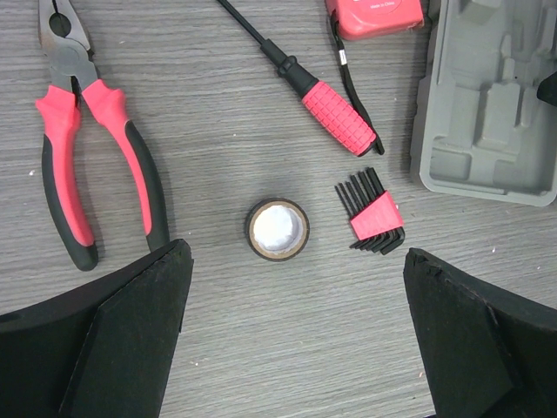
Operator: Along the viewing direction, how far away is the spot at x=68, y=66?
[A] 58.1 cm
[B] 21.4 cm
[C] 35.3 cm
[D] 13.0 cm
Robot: [B]
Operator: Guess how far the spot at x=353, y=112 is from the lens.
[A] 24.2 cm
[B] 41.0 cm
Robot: [A]
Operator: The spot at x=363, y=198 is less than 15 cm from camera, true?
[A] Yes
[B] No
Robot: [B]
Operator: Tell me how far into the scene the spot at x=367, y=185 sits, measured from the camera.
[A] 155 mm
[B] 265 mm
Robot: [B]
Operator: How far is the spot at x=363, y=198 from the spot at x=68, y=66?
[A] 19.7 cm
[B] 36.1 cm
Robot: [A]
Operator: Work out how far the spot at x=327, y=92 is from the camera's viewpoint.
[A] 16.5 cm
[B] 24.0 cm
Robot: [B]
